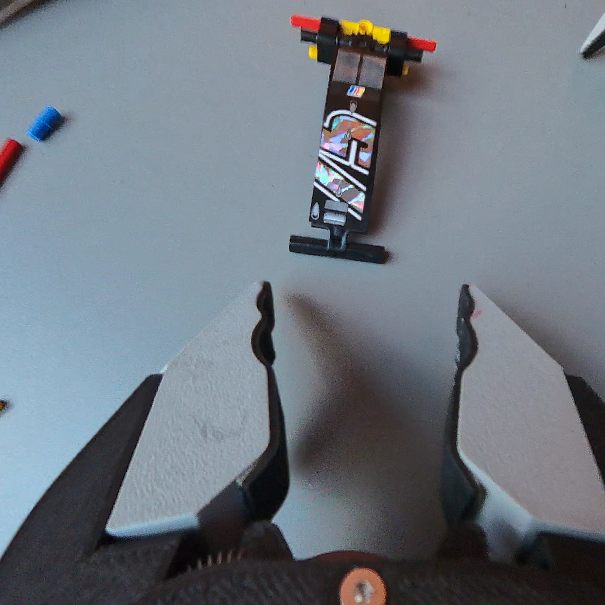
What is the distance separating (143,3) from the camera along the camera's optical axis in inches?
8.94

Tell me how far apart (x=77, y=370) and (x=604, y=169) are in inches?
9.89

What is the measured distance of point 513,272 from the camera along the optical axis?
6.39 inches

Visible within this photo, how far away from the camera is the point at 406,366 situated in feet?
0.497

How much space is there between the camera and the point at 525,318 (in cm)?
15.5

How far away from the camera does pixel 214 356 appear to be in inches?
3.92

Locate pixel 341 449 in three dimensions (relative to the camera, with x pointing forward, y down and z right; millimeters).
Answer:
(143, 55, 16)

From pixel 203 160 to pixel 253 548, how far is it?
17.0cm

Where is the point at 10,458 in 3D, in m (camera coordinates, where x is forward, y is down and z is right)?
(0.150, 0.054, -0.097)

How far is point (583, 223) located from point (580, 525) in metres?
0.164

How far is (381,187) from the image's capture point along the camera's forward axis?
0.182 metres

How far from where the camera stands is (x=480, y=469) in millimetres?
63

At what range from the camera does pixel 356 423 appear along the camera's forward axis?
14.5 centimetres

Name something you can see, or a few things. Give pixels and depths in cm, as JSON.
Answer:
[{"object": "grey table", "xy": [507, 207], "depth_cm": 17.4}, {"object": "small brick assembly", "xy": [350, 137], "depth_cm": 16.3}]
